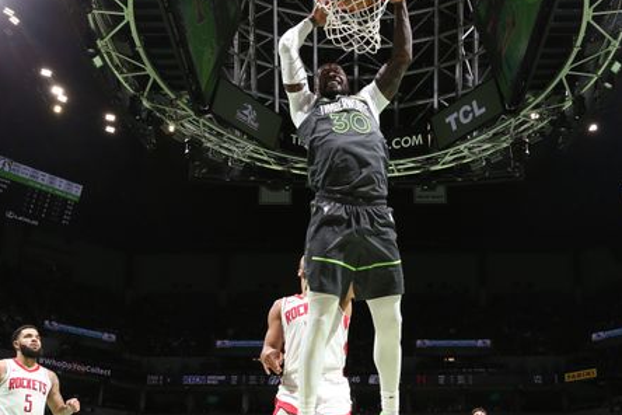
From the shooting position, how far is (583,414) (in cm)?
3804

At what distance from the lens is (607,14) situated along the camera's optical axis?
15144 mm

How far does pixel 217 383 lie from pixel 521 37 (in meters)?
27.8

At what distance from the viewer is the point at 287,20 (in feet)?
74.4

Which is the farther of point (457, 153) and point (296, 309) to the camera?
point (457, 153)

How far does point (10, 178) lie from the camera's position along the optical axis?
114 feet

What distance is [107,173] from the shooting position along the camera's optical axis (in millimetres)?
36989

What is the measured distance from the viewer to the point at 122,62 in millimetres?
17096

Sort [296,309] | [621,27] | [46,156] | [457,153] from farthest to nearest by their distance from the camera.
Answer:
[46,156]
[457,153]
[621,27]
[296,309]

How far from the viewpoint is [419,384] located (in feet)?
127

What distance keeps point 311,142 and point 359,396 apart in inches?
1393

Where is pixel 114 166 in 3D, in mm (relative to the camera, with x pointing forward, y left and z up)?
(36416, 8602, 1792)

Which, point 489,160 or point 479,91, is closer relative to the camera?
point 479,91

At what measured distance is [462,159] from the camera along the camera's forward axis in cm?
2004

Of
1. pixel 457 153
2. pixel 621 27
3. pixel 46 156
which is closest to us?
pixel 621 27

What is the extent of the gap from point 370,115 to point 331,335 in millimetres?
1349

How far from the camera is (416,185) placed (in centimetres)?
2098

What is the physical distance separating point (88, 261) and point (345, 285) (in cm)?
3945

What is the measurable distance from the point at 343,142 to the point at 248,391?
3671cm

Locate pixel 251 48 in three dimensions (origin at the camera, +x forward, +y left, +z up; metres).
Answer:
(19.03, 1.35, 3.64)

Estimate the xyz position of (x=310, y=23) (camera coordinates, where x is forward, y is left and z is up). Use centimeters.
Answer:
(521, 0, 116)

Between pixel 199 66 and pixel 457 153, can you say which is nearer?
pixel 199 66

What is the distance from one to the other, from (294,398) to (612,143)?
30.8m
